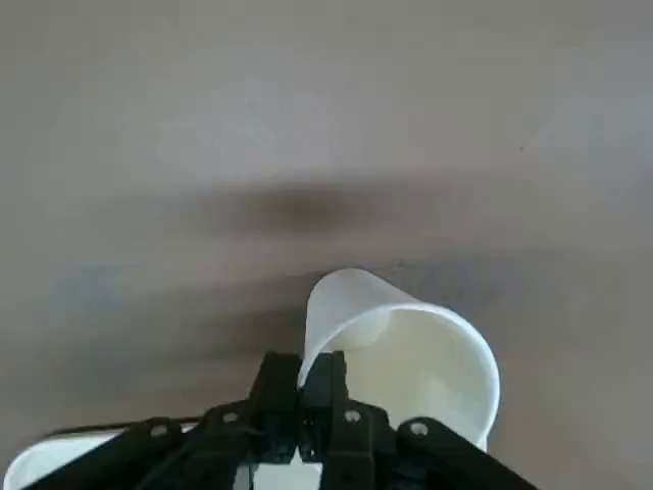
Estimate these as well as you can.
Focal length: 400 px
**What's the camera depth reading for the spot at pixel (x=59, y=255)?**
About 23cm.

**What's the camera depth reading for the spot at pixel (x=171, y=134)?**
About 22cm.

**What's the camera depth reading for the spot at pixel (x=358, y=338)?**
About 24cm.

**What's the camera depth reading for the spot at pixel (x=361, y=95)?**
About 23cm.

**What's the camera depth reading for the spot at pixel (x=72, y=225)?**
About 23cm.

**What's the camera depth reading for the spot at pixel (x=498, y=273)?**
About 26cm.

